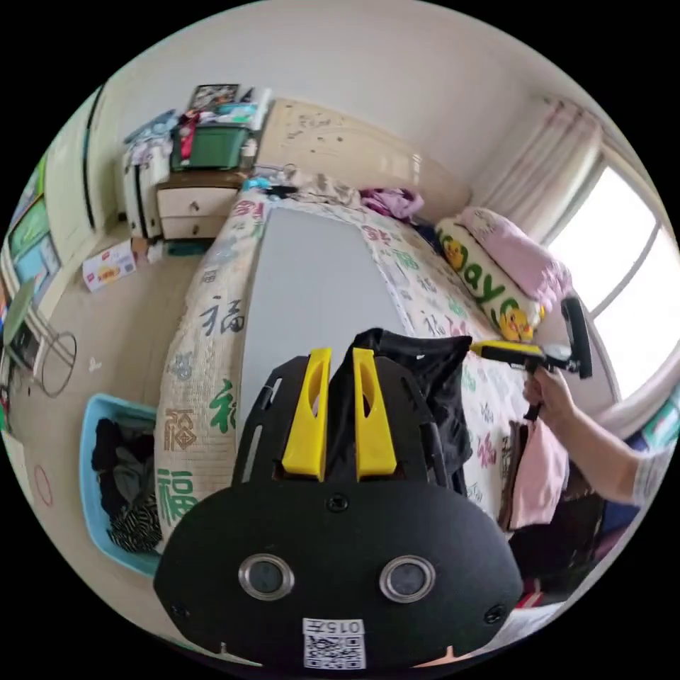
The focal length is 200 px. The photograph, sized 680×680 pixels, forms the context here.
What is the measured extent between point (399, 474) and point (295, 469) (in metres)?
0.04

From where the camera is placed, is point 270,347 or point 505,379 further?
point 505,379

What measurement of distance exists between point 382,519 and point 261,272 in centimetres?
56.7

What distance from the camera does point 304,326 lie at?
17.90 inches

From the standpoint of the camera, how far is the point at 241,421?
0.961 ft

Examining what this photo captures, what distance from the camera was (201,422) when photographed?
0.925 ft

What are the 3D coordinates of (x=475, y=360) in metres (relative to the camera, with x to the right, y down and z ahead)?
(0.524, 0.055, 0.685)

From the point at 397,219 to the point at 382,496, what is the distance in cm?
164.6

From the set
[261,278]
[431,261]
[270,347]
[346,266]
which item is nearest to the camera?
[270,347]

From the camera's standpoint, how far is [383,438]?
0.226 feet

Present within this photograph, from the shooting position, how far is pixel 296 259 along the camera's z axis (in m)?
0.58

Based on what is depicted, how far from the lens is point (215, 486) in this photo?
234 millimetres

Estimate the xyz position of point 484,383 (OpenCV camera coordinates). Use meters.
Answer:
(0.538, 0.139, 0.636)

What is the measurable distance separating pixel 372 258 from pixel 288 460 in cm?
83.1

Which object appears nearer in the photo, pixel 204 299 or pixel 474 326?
pixel 204 299

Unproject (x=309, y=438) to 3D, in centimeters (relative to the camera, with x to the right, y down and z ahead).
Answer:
(-1.3, 3.4, 6.9)

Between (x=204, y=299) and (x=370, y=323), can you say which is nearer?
(x=204, y=299)

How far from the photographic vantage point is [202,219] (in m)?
0.84

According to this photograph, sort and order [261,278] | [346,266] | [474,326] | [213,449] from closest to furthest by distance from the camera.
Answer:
1. [213,449]
2. [261,278]
3. [346,266]
4. [474,326]

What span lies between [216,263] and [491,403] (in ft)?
3.36

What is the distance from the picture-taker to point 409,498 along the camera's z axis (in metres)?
0.05

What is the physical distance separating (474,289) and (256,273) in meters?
1.18

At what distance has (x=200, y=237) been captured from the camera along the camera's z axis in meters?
0.94
